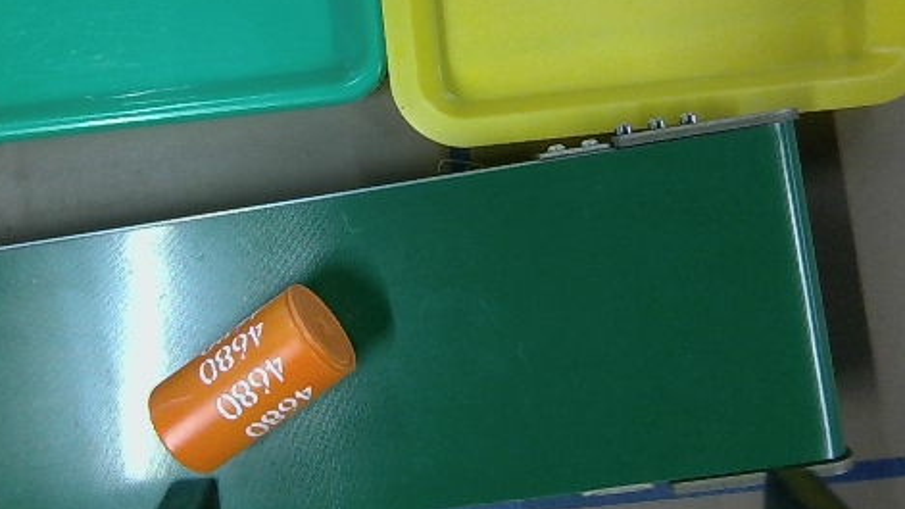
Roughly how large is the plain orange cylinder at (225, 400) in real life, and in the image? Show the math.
Real span ≈ 9.4 cm
Edge pixels: (165, 446), (335, 319)
Span in the image = sqrt((335 - 165)^2 + (446 - 319)^2) = 212 px
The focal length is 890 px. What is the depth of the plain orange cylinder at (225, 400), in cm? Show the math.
Distance from the camera = focal length * real span / span in the image = 890 * 9.4 / 212 = 39.5 cm
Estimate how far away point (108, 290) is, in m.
0.420
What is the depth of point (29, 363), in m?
0.424
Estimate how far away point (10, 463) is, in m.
0.426
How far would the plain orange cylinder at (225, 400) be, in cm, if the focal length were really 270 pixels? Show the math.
Distance from the camera = focal length * real span / span in the image = 270 * 9.4 / 212 = 12.0 cm
